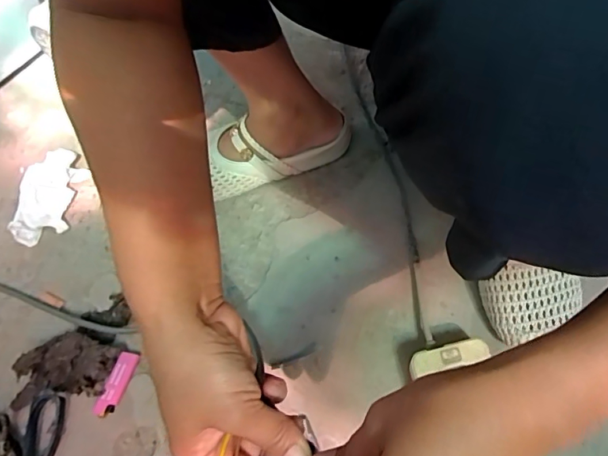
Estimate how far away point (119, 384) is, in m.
0.47
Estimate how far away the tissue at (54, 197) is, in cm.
61.9
